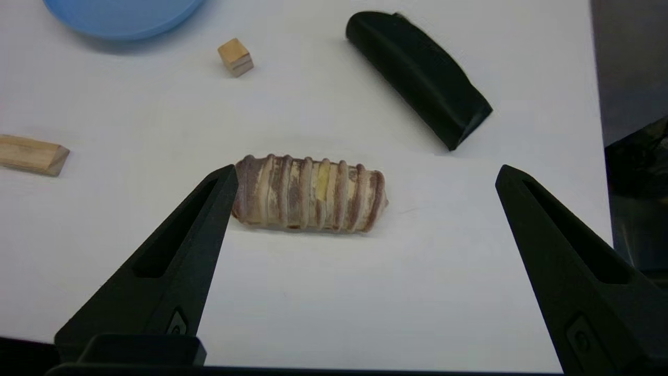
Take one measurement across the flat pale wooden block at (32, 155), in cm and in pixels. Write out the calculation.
Actual size ≈ 3.3 cm
Edges: (29, 172), (35, 140)
Size in pixels = √((35 - 29)² + (172 - 140)²) = 33 px
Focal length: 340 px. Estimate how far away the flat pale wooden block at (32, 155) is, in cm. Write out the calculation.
Depth = focal length · actual size / size in pixels = 340 · 3.3 / 33 = 34.0 cm
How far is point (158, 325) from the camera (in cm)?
7.2
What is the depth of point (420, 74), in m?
0.35
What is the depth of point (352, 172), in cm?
31.7
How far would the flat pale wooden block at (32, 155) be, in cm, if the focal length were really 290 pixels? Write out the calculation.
Depth = focal length · actual size / size in pixels = 290 · 3.3 / 33 = 29.0 cm
